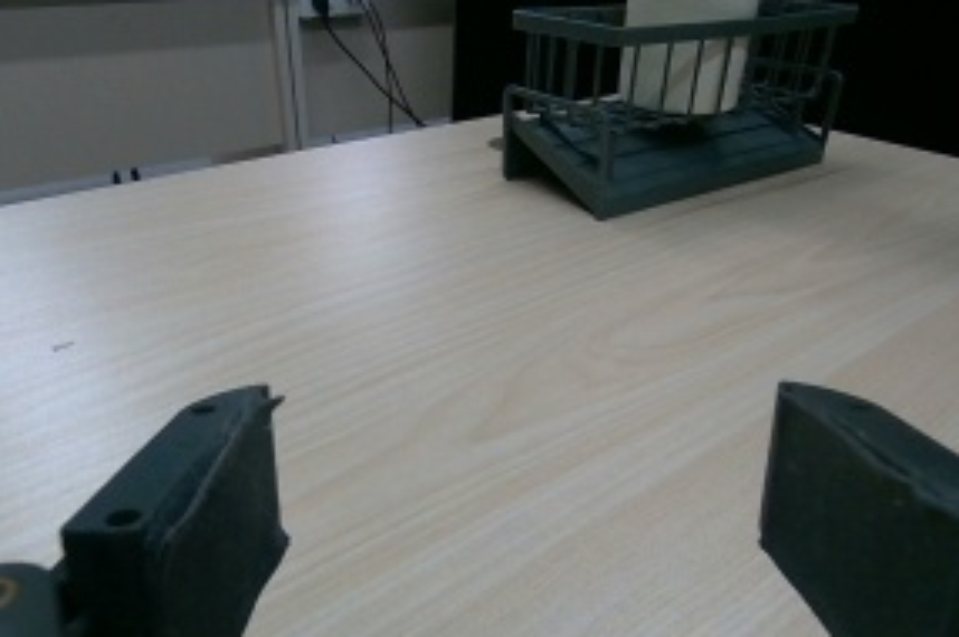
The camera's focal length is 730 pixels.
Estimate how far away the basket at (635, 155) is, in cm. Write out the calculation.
Physical span ≈ 10.6 cm
Edge pixels: (677, 25), (685, 196)
Apparent span = sqrt((685 - 677)^2 + (196 - 25)^2) = 171 px
Distance from the camera = focal length * physical span / apparent span = 730 * 10.6 / 171 = 45.3 cm
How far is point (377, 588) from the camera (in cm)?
19.6
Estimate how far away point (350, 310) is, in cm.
33.2
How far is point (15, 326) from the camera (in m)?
0.313
